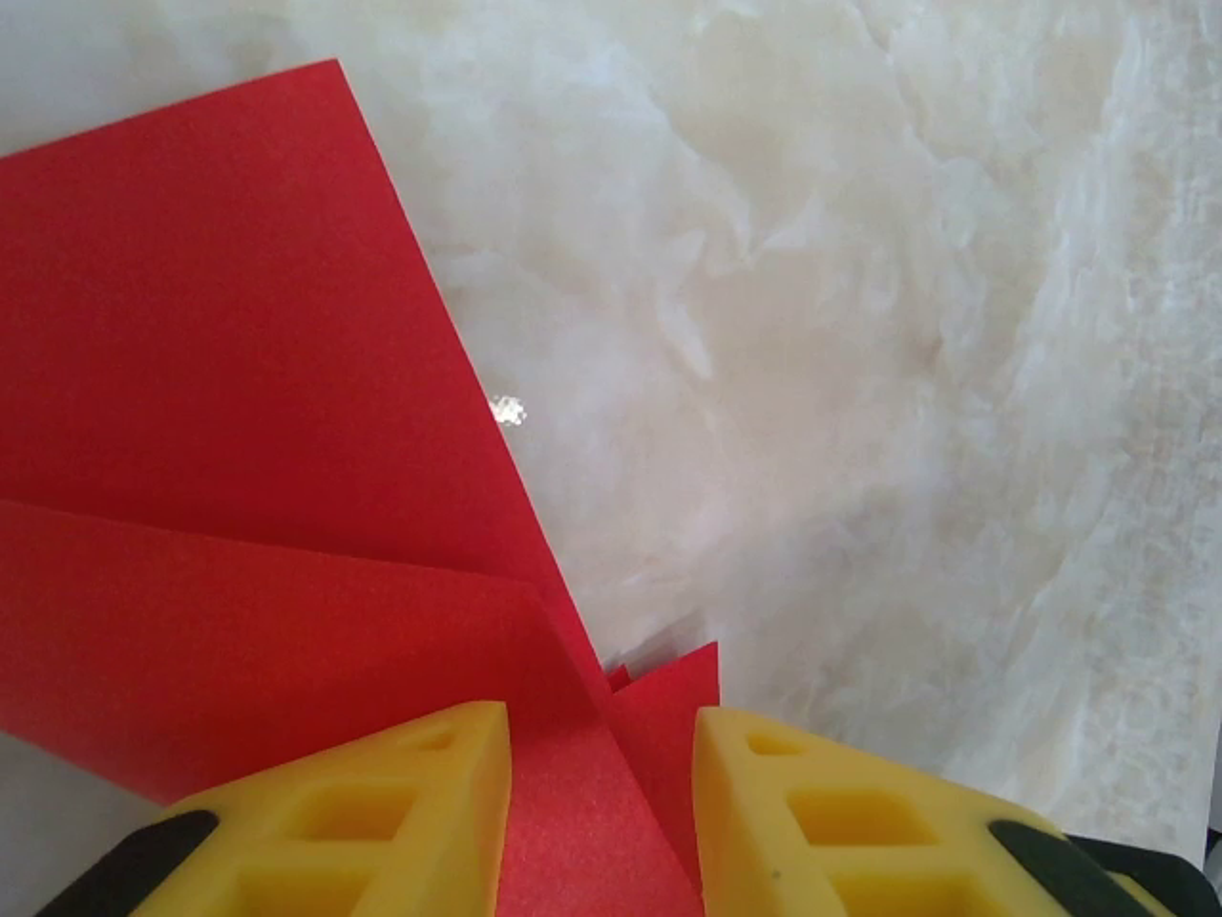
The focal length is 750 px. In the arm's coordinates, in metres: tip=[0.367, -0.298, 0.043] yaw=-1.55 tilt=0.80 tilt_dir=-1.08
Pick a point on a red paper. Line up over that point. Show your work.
Red paper: pixel (172, 660)
Going straight down, the gripper lands at: (507, 687)
Offset right in the picture ≈ -0.043 m
Offset up in the picture ≈ 0.015 m
Picture right, in the arm's axes = (cos(yaw), sin(yaw)) = (cos(-1.55), sin(-1.55)) = (0.021, -1.000)
Picture up, in the arm's axes = (-sin(yaw), cos(yaw)) = (1.000, 0.021)
Move = offset right · picture right + offset up · picture up = -0.043 · (0.021, -1.000) + 0.015 · (1.000, 0.021) = (0.014, 0.043) m
Goal = tip + move = (0.367, -0.298) + (0.014, 0.043) = (0.381, -0.255) m
Distance to move = √(0.014² + 0.043²) = 0.045 m
Lined up to begin with (within 0.02 m)? 0.045 ≥ 0.02, so no
